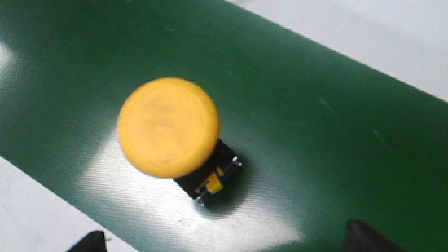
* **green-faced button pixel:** Not in the image.
